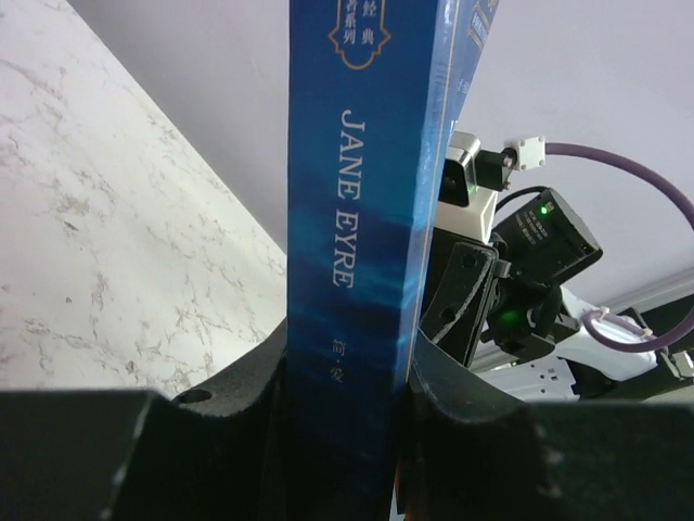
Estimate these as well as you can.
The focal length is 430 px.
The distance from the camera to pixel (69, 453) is 3.1 cm.
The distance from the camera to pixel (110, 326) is 40.4 cm.
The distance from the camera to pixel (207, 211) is 61.3 cm.
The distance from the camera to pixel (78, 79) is 51.3 cm.
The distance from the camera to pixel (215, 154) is 71.4 cm.
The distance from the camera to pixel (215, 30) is 62.2 cm.
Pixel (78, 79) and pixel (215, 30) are 20.8 cm apart.
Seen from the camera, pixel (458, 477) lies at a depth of 5.5 cm.
